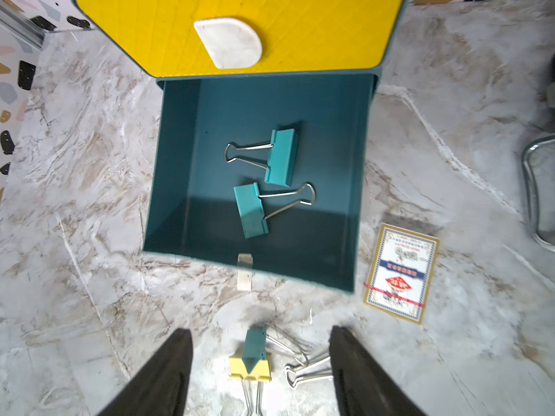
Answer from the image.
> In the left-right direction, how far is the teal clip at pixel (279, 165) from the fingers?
Right: 1.5 cm
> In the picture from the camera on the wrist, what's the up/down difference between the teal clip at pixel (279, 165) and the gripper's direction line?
Up: 1.8 cm
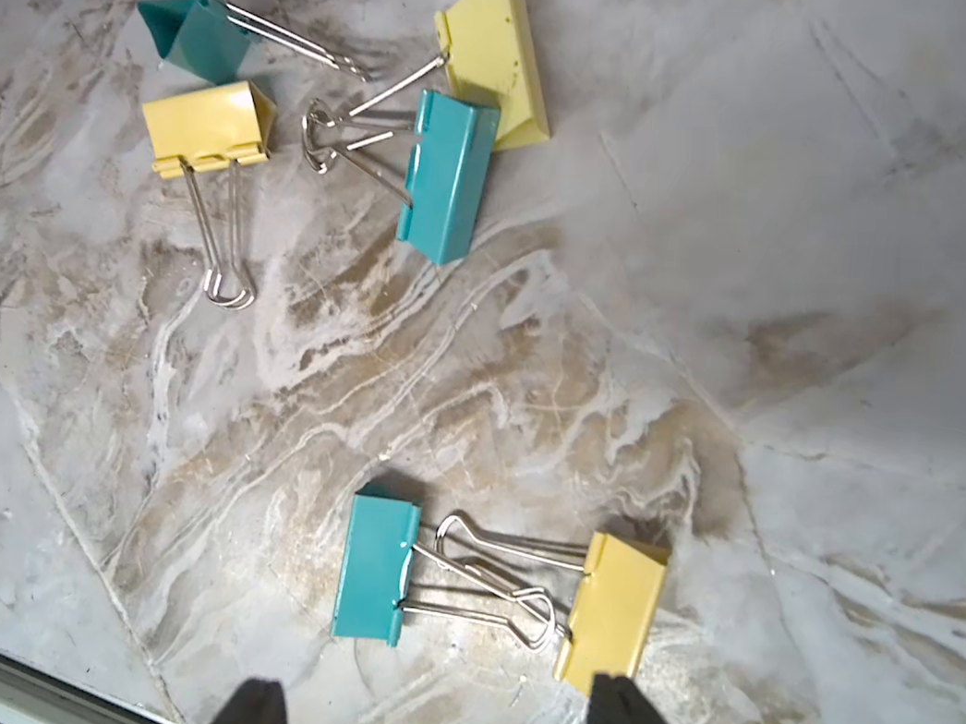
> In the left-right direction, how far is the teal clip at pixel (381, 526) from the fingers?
Left: 2.3 cm
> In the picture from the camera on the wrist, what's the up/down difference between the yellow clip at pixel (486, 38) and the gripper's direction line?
Up: 8.4 cm
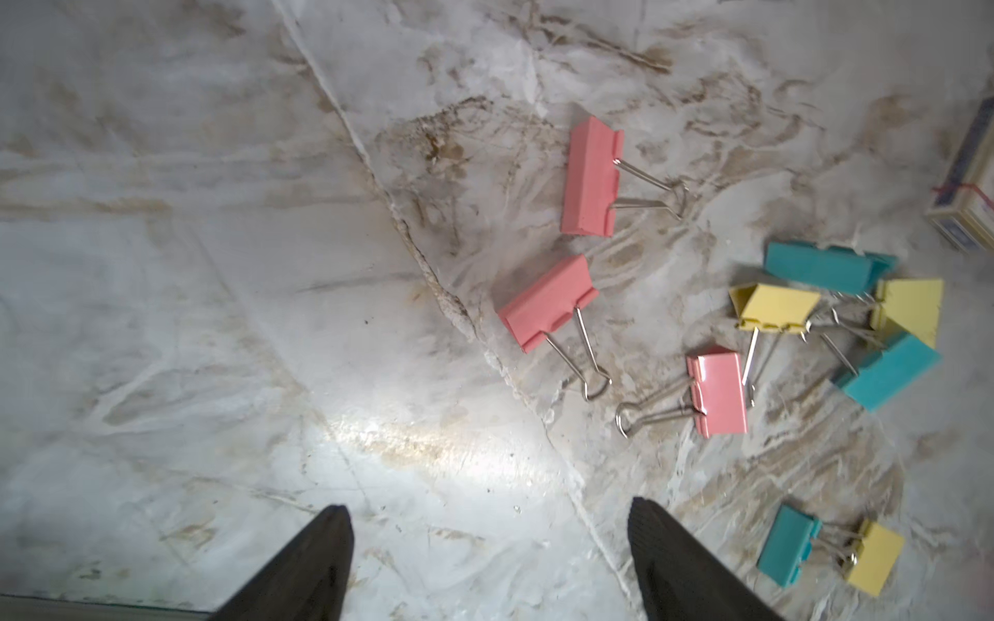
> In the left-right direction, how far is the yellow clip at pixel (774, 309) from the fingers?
Right: 17.5 cm
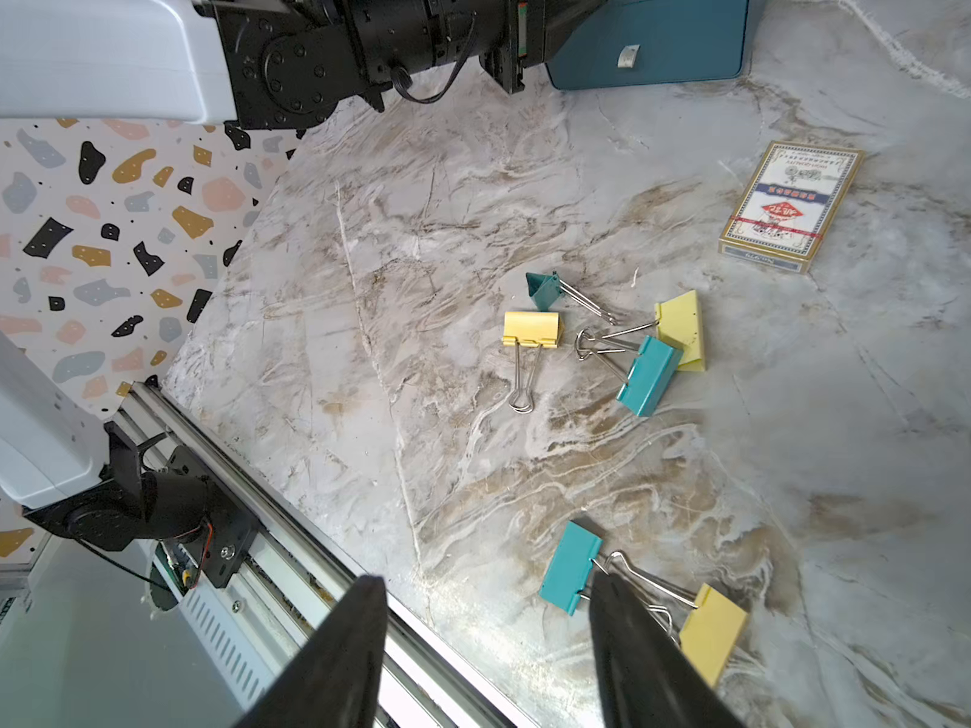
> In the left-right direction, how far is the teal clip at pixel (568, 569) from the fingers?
Right: 5.2 cm
